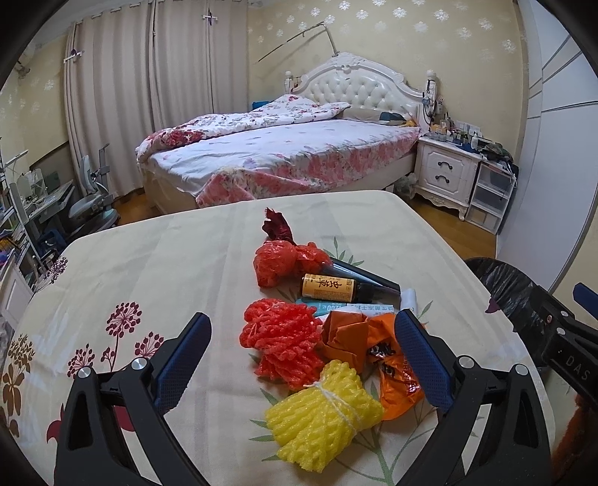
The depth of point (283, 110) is 2.02 metres.
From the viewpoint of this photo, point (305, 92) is 2.30 metres away.
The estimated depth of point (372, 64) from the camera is 1.63 metres.
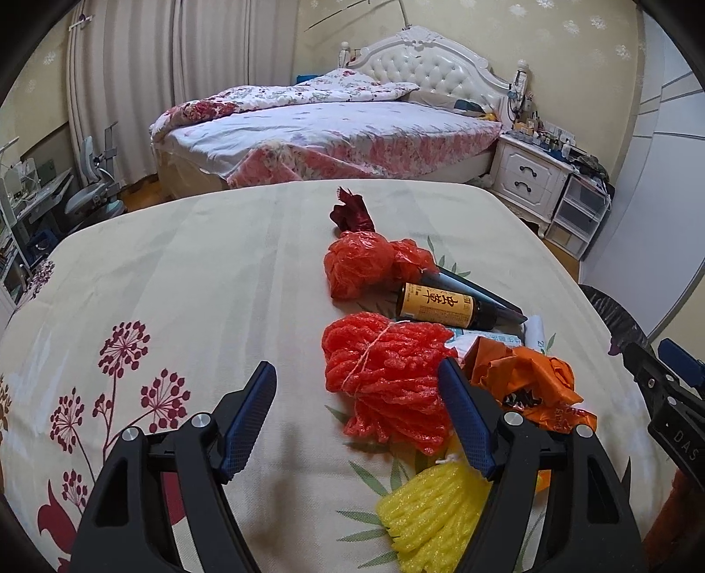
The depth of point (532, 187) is 1.39 metres.
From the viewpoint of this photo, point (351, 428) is 0.12 metres away.
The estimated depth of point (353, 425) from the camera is 0.12 metres.
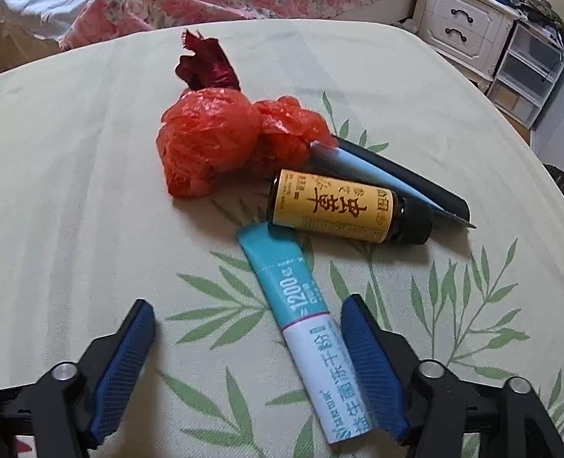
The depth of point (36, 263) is 0.12 metres.
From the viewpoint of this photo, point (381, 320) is 0.13 metres away.
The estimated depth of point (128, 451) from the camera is 0.09 metres.
